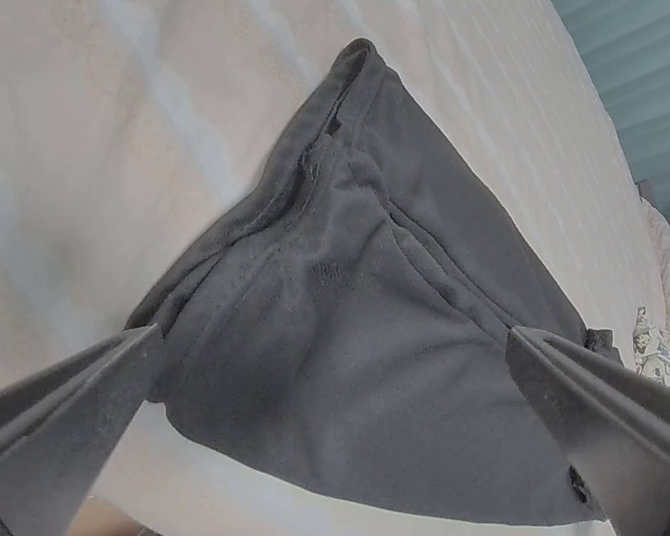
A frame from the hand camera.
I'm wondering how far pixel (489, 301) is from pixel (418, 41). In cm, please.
20.6 centimetres.
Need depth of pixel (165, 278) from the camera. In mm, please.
125 millimetres.
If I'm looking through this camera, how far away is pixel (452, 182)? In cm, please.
23.7 centimetres.
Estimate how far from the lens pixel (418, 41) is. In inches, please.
10.2 inches.
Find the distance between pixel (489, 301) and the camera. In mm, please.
250 millimetres.
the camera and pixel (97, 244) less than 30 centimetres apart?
Yes.
